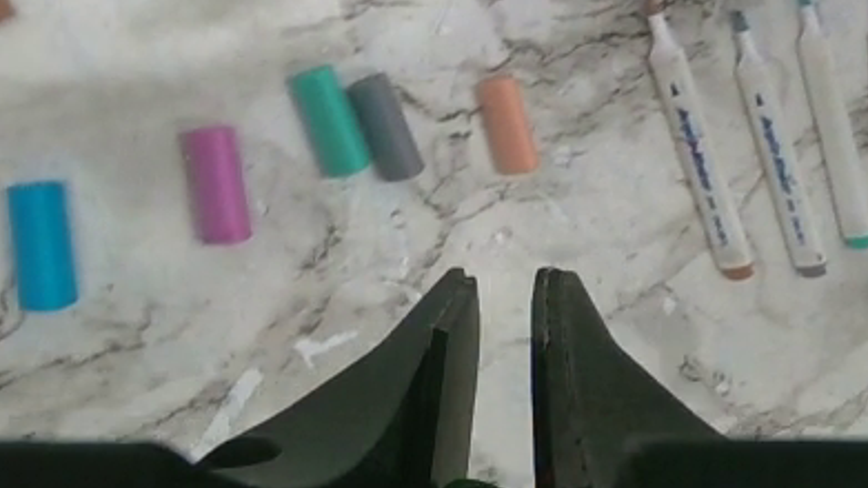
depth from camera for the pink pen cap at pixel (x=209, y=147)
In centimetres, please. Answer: 22.4 centimetres
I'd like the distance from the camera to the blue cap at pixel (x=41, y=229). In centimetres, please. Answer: 20.4 centimetres
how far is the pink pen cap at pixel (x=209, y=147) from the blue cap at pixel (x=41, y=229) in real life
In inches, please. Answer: 1.7 inches
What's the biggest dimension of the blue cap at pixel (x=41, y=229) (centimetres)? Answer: 3.1 centimetres
